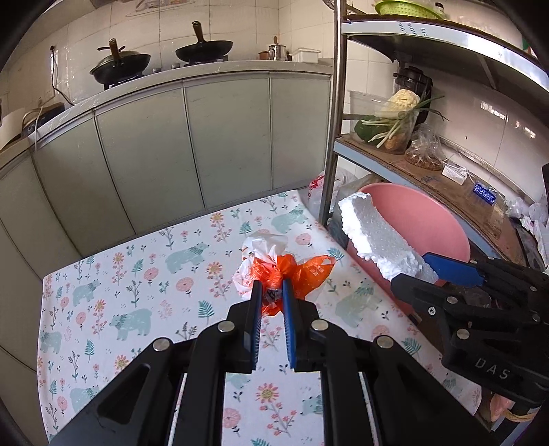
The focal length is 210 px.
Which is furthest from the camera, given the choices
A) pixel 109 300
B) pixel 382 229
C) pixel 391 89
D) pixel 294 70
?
pixel 294 70

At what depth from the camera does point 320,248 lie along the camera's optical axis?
11.21 inches

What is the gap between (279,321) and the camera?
0.696 ft

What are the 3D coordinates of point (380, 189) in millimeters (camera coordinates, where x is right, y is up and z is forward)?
(204, 82, 357)

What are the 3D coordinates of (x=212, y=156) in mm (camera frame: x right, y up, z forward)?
(-282, 354, 908)

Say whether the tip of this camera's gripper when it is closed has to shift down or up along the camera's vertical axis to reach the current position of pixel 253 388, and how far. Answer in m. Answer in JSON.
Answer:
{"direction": "down", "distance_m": 0.109}

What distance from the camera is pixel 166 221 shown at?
98.0 cm

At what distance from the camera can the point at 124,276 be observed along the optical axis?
0.246m

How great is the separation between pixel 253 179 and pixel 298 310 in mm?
1064

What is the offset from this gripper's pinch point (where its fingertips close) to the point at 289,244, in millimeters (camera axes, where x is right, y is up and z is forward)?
(24, 19, 165)

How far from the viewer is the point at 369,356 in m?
0.063

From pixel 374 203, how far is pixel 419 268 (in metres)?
0.268

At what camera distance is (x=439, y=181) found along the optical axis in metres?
0.378

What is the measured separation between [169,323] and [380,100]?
0.623 m

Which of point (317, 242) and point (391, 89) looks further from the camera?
point (391, 89)

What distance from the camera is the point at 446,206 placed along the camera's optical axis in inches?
13.38

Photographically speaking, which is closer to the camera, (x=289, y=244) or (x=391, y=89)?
(x=289, y=244)

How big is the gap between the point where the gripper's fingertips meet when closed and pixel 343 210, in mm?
84

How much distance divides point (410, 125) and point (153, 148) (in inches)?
37.02

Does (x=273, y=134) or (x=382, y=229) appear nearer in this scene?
(x=382, y=229)

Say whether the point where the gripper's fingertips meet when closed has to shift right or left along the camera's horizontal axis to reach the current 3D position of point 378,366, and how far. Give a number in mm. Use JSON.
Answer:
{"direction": "right", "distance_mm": 36}

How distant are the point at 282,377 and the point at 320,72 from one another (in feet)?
3.977

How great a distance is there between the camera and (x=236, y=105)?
0.806m

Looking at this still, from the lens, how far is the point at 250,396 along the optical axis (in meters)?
0.150

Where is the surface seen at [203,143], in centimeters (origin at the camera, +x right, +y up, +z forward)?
(-31.0, 39.9, 84.6)

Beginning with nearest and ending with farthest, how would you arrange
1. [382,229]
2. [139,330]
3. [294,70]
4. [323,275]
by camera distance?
[323,275]
[382,229]
[139,330]
[294,70]

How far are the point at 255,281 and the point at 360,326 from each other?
0.153 metres
